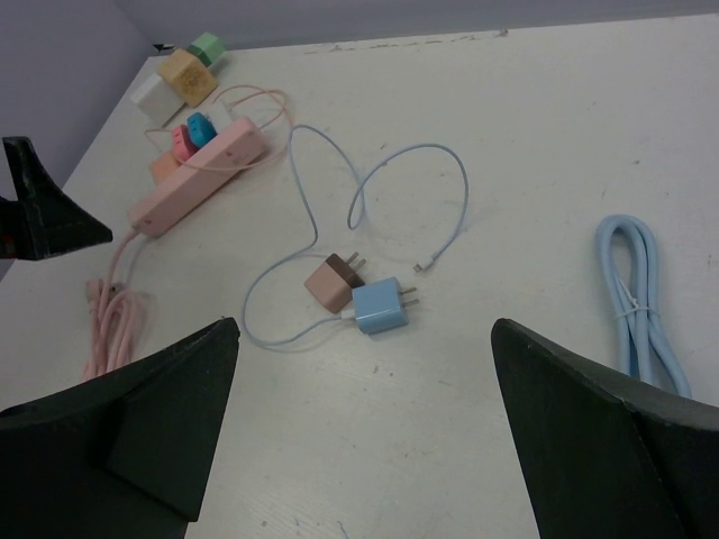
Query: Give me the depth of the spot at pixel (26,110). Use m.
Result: 0.693
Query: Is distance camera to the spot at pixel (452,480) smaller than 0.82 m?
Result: yes
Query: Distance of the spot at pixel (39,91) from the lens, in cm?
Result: 70.6
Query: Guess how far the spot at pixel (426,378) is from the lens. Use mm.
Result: 377
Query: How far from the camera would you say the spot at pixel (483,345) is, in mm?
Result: 372
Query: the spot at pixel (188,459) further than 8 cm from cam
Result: yes
